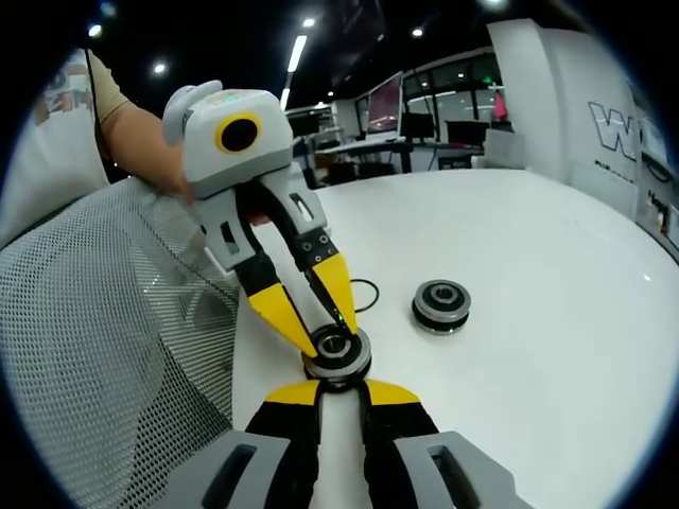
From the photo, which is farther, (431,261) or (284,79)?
(284,79)

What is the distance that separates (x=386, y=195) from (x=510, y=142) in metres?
2.069

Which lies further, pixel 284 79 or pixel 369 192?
pixel 284 79

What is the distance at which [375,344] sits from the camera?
0.145 meters

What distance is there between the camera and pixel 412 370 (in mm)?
122

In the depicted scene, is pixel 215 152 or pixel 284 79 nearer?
pixel 215 152

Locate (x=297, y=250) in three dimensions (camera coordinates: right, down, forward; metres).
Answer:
(-0.027, -0.010, 0.133)

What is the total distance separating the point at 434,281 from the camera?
16.2cm

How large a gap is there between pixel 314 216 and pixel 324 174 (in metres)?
3.858

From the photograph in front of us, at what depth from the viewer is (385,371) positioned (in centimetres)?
12.5

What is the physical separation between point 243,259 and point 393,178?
21.82 inches

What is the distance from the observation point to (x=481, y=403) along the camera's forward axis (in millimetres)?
92

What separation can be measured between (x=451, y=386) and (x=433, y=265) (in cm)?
12.9

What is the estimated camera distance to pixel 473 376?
0.354ft

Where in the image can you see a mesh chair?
(105, 351)

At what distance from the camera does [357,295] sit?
19.0cm

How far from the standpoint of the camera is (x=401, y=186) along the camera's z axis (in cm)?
50.0

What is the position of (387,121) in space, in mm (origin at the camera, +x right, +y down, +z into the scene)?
(155, -501, 638)
